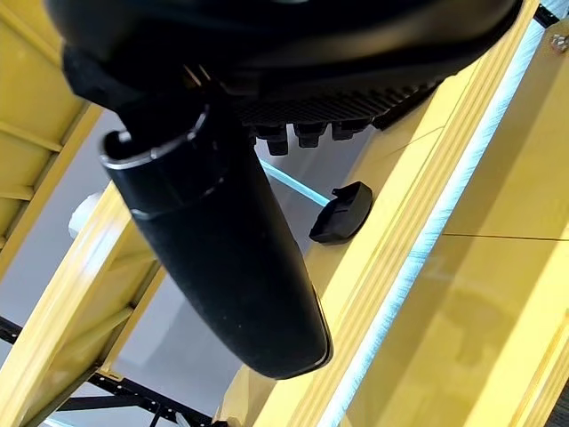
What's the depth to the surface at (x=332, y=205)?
approximately 64.3 cm
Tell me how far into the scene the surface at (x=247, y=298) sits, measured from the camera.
approximately 6.2 cm
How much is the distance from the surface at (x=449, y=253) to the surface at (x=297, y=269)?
approximately 91.2 cm
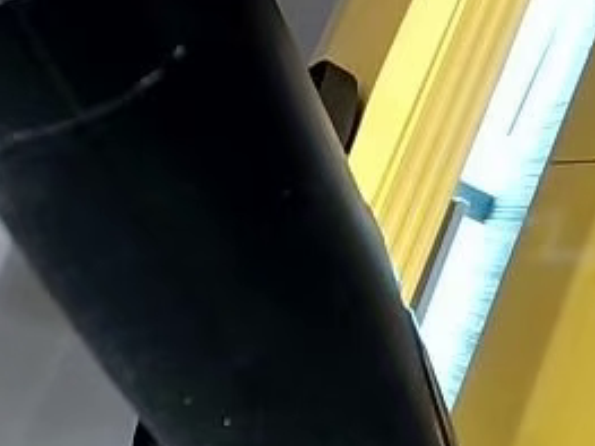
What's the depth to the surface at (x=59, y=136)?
approximately 5.0 cm
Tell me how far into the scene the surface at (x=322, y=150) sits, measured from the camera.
approximately 6.1 cm
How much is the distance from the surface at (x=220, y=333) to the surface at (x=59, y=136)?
approximately 2.2 cm
